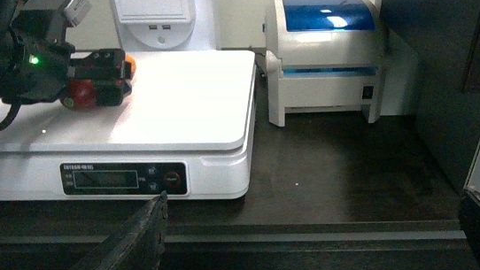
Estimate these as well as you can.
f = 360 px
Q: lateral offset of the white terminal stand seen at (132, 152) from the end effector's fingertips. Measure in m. Left by 0.156m
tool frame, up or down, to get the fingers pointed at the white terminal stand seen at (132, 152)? Down
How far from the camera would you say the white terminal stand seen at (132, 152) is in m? 0.359m
